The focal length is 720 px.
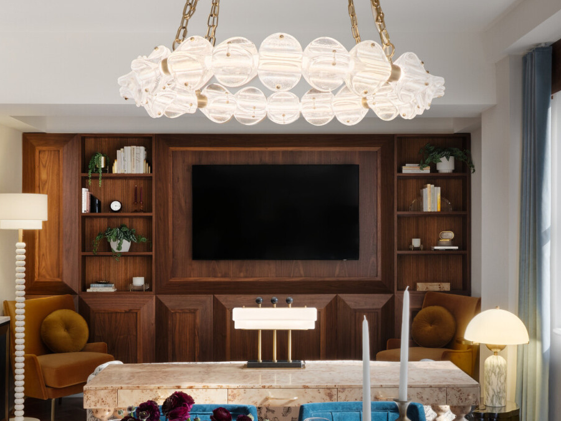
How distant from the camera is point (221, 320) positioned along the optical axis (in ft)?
20.3

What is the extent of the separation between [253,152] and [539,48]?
276cm

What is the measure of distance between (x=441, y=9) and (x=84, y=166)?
11.3ft

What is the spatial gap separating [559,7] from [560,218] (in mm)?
1226

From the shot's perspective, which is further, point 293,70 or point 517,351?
point 517,351

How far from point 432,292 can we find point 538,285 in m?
2.06

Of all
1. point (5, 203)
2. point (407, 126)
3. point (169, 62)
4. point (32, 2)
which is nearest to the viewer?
point (169, 62)

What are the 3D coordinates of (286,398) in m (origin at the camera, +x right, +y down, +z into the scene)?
(0.03, 0.84, 3.19)

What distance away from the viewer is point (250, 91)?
267 centimetres

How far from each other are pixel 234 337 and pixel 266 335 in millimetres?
274

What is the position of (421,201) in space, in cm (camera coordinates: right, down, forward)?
(123, -7, 623)

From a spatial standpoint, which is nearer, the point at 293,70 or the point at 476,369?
the point at 293,70

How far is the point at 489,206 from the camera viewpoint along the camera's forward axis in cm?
487

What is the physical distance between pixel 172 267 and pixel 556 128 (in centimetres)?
344

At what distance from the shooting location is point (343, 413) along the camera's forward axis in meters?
2.54

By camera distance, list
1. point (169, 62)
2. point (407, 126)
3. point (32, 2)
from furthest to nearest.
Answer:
point (407, 126)
point (32, 2)
point (169, 62)

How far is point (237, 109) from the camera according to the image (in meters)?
2.69

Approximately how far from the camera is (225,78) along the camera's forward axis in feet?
7.14

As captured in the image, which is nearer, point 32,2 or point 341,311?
point 32,2

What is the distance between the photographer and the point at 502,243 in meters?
4.70

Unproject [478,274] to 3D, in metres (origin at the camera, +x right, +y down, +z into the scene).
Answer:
(1.67, 0.54, 6.03)

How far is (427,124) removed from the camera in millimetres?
6012

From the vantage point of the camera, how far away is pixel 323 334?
20.3ft
